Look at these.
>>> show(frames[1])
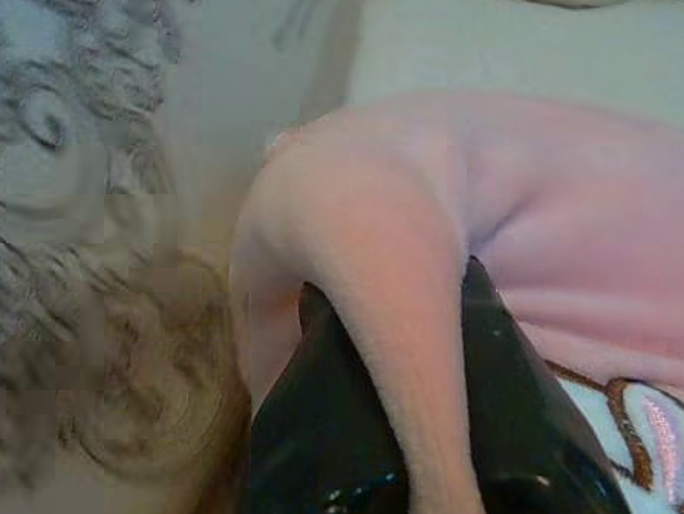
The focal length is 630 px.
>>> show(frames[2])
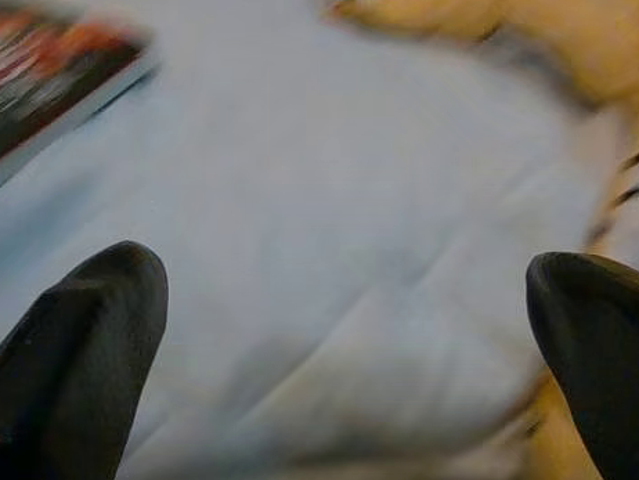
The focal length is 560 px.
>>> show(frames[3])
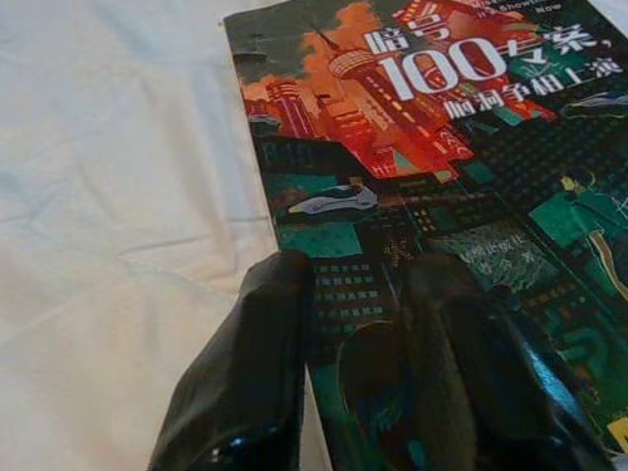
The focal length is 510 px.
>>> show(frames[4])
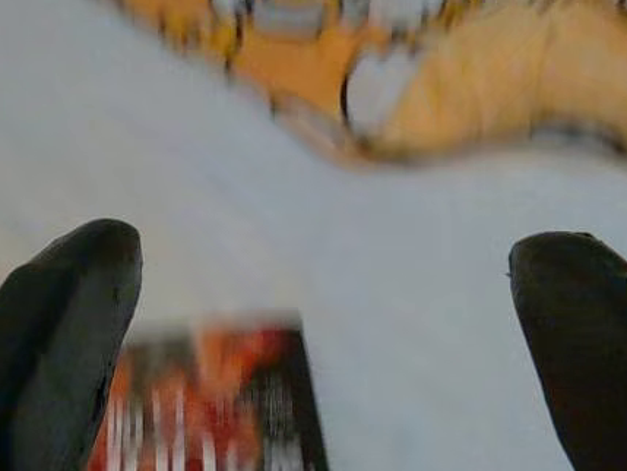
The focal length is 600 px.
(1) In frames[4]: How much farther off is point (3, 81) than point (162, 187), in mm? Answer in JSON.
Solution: {"result_mm": 96}
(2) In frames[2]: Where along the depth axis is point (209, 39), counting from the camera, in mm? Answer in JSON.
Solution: {"result_mm": 402}
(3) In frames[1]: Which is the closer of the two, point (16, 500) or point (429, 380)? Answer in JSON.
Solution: {"result": "point (429, 380)"}
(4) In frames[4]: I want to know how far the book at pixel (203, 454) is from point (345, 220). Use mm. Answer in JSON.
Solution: {"result_mm": 174}
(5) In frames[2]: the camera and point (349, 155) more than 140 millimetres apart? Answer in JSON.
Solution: {"result": true}
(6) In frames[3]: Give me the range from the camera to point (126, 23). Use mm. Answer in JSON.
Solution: {"result_mm": 274}
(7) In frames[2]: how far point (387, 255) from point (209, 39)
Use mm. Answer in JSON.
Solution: {"result_mm": 224}
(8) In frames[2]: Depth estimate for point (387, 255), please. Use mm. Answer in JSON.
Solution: {"result_mm": 288}
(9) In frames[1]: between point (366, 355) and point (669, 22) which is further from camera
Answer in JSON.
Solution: {"result": "point (669, 22)"}
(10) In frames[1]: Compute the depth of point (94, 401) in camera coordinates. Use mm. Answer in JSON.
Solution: {"result_mm": 223}
